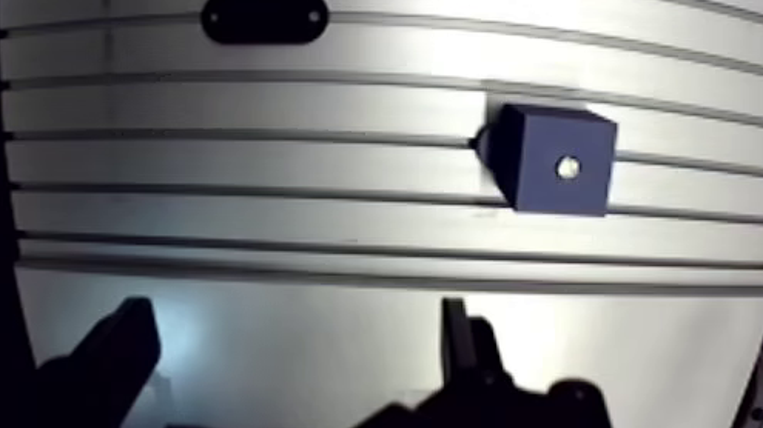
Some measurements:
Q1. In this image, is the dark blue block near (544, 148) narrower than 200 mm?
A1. Yes.

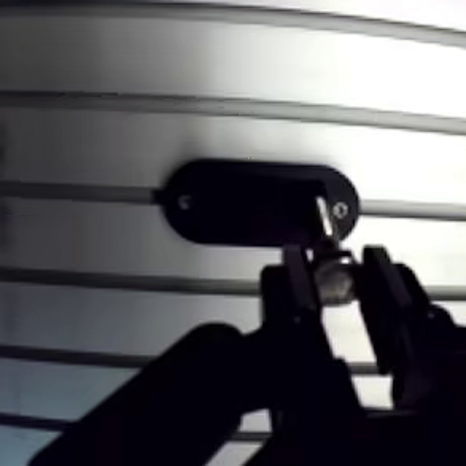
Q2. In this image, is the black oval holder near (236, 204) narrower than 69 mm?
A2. Yes.

